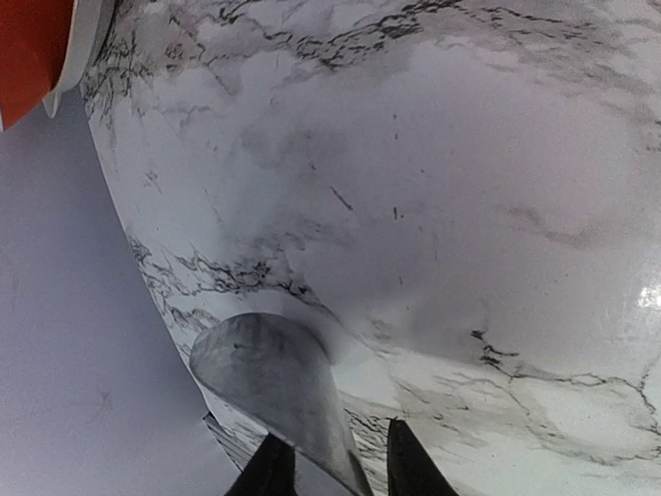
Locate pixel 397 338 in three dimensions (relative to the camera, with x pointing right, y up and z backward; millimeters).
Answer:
(20, -28, -113)

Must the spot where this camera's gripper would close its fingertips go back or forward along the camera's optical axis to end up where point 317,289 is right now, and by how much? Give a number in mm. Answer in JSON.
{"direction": "forward", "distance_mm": 33}

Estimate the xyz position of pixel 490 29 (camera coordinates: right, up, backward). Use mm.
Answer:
(31, 46, -57)

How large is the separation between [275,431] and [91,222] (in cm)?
25.6

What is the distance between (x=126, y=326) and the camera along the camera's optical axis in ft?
0.883

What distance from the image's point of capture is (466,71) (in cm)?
6.4

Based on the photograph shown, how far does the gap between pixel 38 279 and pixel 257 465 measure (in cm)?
25.9

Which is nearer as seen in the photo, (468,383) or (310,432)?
(310,432)

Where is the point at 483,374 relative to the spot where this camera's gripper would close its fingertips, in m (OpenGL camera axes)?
(0.045, 0.016, -0.006)

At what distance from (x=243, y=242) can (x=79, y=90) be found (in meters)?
0.198

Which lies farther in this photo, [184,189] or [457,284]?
[184,189]

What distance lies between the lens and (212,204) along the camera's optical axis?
0.462 ft

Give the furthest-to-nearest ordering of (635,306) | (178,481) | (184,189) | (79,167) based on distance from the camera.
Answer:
(178,481)
(79,167)
(184,189)
(635,306)

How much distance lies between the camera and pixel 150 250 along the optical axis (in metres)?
0.212

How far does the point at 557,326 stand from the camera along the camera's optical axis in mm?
77

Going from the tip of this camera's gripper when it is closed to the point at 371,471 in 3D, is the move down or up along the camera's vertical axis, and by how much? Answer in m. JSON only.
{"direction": "down", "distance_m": 0.073}

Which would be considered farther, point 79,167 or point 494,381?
point 79,167

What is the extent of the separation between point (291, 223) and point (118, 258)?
21.9cm

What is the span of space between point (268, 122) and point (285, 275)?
58 millimetres

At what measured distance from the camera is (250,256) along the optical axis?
0.142 metres

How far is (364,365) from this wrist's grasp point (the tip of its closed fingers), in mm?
40

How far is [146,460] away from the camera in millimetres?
310

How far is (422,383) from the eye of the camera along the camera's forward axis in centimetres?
11.6

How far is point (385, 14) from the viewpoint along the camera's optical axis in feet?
0.220

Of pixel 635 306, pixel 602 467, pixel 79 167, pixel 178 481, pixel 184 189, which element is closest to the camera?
pixel 635 306

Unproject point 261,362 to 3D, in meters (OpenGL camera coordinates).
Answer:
(-0.022, -0.031, -0.095)

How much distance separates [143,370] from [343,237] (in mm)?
292
